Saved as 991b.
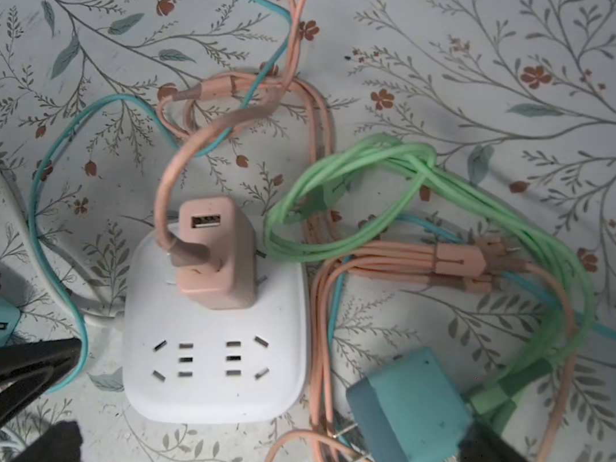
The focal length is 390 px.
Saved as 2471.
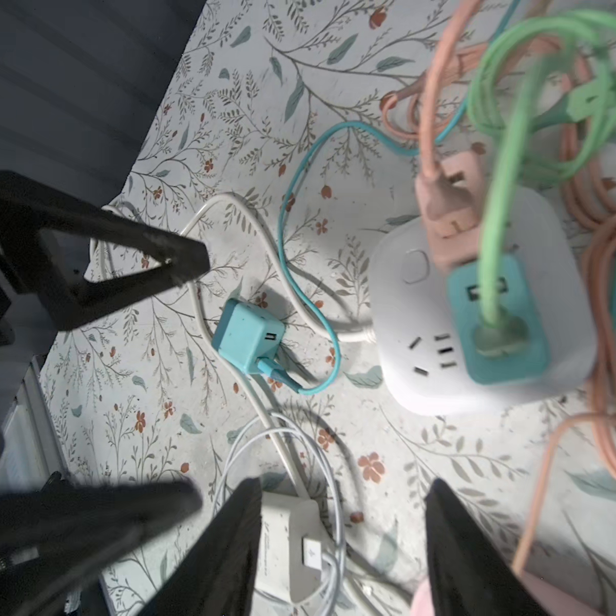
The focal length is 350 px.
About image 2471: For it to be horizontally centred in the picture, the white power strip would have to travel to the left.
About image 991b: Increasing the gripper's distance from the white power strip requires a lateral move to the right.
